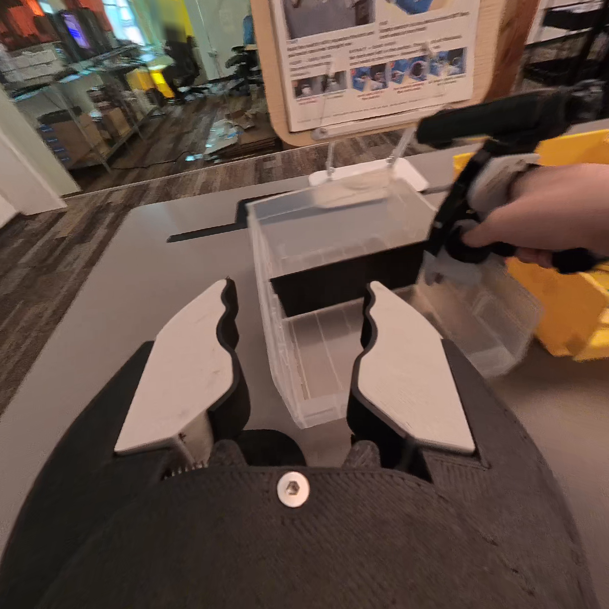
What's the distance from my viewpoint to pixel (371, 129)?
42.6 cm
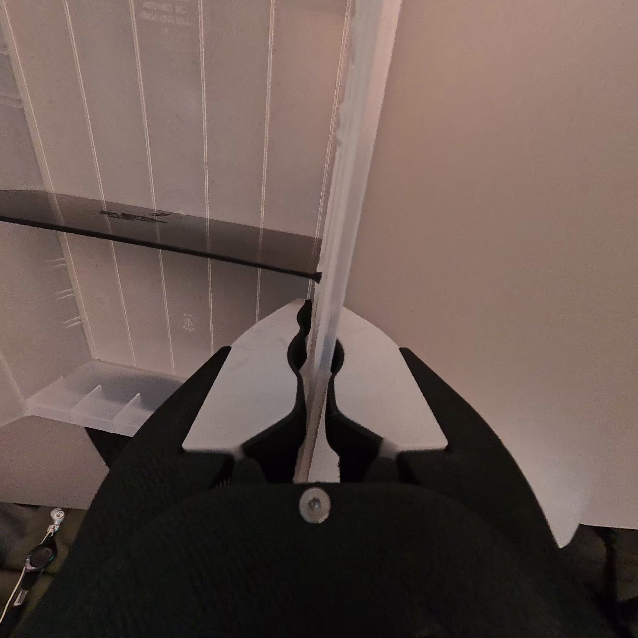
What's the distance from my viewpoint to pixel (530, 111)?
12.7 cm
